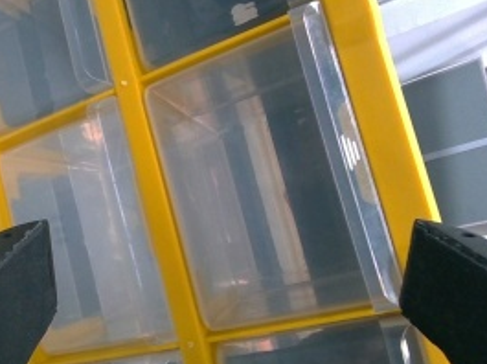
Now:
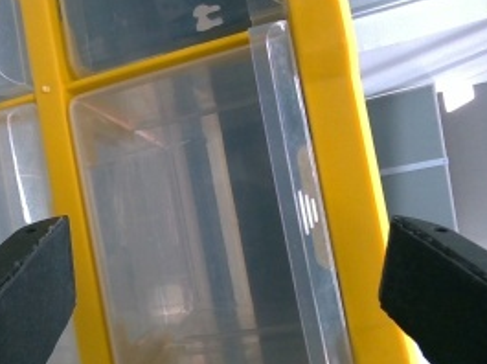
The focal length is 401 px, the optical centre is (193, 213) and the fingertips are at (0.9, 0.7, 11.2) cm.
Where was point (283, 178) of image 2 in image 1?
[327, 126]
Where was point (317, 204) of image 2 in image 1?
[357, 146]
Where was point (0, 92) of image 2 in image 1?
[88, 90]
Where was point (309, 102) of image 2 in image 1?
[344, 64]
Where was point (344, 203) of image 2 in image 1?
[382, 142]
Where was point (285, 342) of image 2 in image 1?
[337, 285]
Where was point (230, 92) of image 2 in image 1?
[267, 76]
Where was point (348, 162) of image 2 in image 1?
[383, 108]
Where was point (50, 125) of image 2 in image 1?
[130, 113]
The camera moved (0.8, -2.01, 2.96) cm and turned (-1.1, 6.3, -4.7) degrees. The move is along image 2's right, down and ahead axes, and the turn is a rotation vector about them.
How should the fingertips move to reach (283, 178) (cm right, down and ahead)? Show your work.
Same point in image 1: (327, 126)
Lens distortion: small
Corrected for the turn = (327, 126) rotated by (1.1, -6.3, 4.7) degrees = (287, 130)
Disparity in y = 130 - 178 = -48 px
Pixels from centre = 130 - 213 = -83 px
Depth = (focal length * move down - pixels from centre * move ahead) / disparity = (401 * (-2.01) - (-83) * 2.96) / (-48) = (-806.01 - (-245.68)) / (-48) = -560.33 / (-48) = 11.7 cm
Right of the camera = (x - centre x) * depth / focal length = (283 - 193) * 11.7 / 401 = 2.6 cm
Down from the camera = (y - centre y) * depth / focal length = (178 - 213) * 11.7 / 401 = -1.0 cm
From the fingertips = (right, down, depth) - fingertips = (2.6, -1.0, 11.7) - (0.9, 0.7, 11.2) = (1.7, -1.7, 0.5) cm
If I closed now, would that point be between the fingertips? maybe
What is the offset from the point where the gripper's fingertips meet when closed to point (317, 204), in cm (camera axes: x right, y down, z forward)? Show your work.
Same point in image 1: (357, 146)
Lens distortion: small
Corrected for the turn = (357, 146) rotated by (1.1, -6.3, 4.7) degrees = (313, 152)
Disparity in y = 152 - 204 = -52 px
Pixels from centre = 152 - 213 = -61 px
Depth = (focal length * move down - pixels from centre * move ahead) / disparity = (401 * (-2.01) - (-61) * 2.96) / (-52) = (-806.01 - (-180.56)) / (-52) = -625.45 / (-52) = 12.0 cm
Right of the camera = (x - centre x) * depth / focal length = (317 - 193) * 12.0 / 401 = 3.7 cm
Down from the camera = (y - centre y) * depth / focal length = (204 - 213) * 12.0 / 401 = -0.3 cm
From the fingertips = (right, down, depth) - fingertips = (3.7, -0.3, 12.0) - (0.9, 0.7, 11.2) = (2.8, -1.0, 0.8) cm
If I closed now, would that point be between the fingertips? maybe
